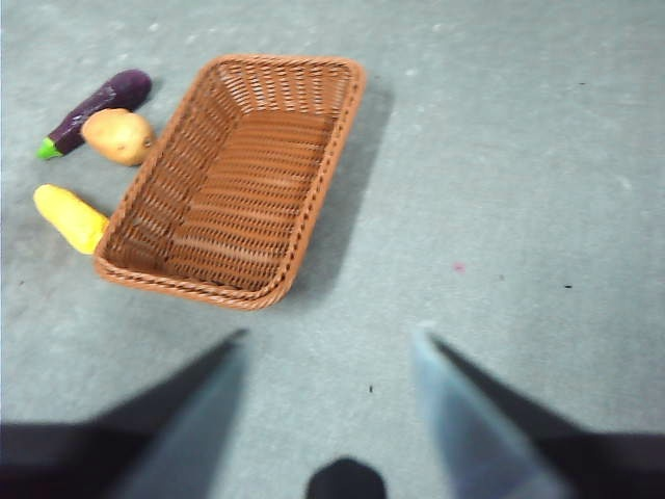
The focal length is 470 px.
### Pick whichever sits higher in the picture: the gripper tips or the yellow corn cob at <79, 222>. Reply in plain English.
The yellow corn cob at <79, 222> is higher in the picture.

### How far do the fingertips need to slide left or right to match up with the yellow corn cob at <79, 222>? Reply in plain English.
The sideways correction needed to align the end effector with the yellow corn cob at <79, 222> is 26.2 cm left.

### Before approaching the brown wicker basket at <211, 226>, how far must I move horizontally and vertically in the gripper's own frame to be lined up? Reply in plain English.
To line the gripper up with the brown wicker basket at <211, 226> in its own frame, it should move 13.0 cm left and 7.9 cm down.

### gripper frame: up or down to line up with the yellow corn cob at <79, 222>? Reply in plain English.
To aim directly at the yellow corn cob at <79, 222>, the end effector must shift, in its own frame, down.

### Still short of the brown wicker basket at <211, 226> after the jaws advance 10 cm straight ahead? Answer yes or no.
yes

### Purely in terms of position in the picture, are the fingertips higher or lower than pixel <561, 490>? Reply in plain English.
In the picture, the fingertips appear higher than pixel <561, 490>.

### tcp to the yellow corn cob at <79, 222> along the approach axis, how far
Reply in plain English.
Depth-wise, along the approach, the yellow corn cob at <79, 222> lies in front of the fingers by 33.7 cm.

